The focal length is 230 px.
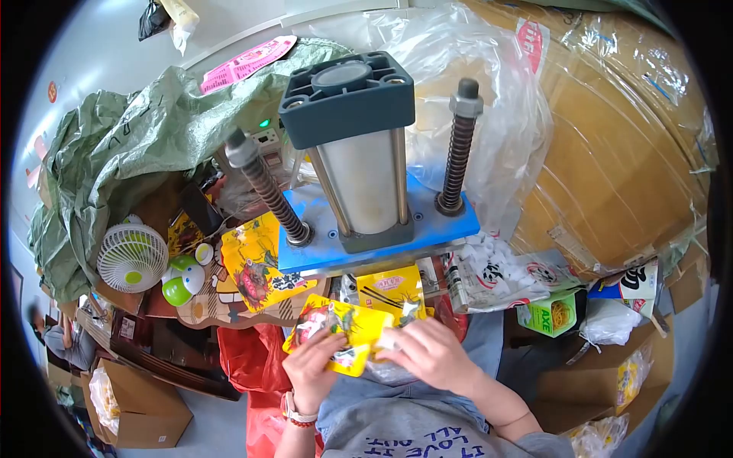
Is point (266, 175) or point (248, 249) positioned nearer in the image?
point (266, 175)

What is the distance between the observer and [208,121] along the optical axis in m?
0.278

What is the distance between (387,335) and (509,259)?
1.041 feet

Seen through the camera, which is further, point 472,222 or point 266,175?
point 472,222

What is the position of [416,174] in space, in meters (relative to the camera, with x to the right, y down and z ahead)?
(0.057, -0.061, 0.275)

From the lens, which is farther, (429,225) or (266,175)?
(429,225)

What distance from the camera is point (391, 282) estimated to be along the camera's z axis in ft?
1.342

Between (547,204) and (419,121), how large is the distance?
203 mm

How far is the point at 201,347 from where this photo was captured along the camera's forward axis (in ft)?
3.797

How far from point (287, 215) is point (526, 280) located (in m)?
0.466

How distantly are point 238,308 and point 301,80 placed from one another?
530 mm

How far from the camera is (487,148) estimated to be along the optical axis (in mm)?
176

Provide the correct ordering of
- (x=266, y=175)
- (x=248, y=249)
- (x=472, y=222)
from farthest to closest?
(x=248, y=249), (x=472, y=222), (x=266, y=175)

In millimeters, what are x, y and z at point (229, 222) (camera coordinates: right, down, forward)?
(-418, -7, 615)

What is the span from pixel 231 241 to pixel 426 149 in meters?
0.464

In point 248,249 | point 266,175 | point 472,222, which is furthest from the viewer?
point 248,249

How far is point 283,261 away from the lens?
0.258 m

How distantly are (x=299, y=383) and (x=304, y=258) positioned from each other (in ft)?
0.581

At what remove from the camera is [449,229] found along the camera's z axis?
0.828ft

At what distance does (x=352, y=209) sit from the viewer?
0.645ft

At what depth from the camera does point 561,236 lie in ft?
0.814

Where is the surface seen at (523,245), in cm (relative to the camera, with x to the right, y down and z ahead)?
(26.4, 3.6, 33.5)

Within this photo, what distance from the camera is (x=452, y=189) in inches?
9.29
